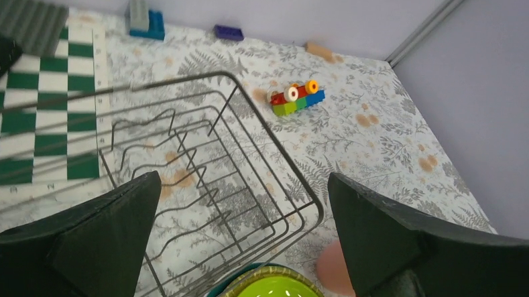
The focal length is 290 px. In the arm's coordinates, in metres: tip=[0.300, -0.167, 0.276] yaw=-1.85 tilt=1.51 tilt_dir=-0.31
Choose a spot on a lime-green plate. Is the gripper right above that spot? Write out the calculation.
Lime-green plate: at (277, 287)
Where the gripper would land: (159, 276)
Gap right in the picture ≈ 0.134 m
Gap up in the picture ≈ -0.010 m
Picture right, in the arm's axes = (cos(yaw), sin(yaw)) = (cos(-1.85), sin(-1.85)) = (-0.276, -0.961)
Picture up, in the arm's axes = (-sin(yaw), cos(yaw)) = (0.961, -0.276)
Move = gap right × picture right + gap up × picture up = 0.134 × (-0.276, -0.961) + (-0.010) × (0.961, -0.276) = (-0.047, -0.126) m
New position = tip + move = (0.300, -0.167) + (-0.047, -0.126) = (0.253, -0.293) m
Distance to move = √((-0.047)² + (-0.126)²) = 0.134 m
Lined up (within 0.02 m)? 0.134 ≥ 0.02, so no
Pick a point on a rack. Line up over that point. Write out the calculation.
Rack: at (239, 208)
Where the gripper would land: (159, 276)
Gap right in the picture ≈ 0.101 m
Gap up in the picture ≈ 0.104 m
Picture right, in the arm's axes = (cos(yaw), sin(yaw)) = (cos(-1.85), sin(-1.85)) = (-0.276, -0.961)
Picture up, in the arm's axes = (-sin(yaw), cos(yaw)) = (0.961, -0.276)
Move = gap right × picture right + gap up × picture up = 0.101 × (-0.276, -0.961) + 0.104 × (0.961, -0.276) = (0.072, -0.126) m
New position = tip + move = (0.300, -0.167) + (0.072, -0.126) = (0.372, -0.293) m
Distance to move = √(0.072² + (-0.126)²) = 0.145 m
Lined up before the move (within 0.02 m)? 0.145 ≥ 0.02, so no
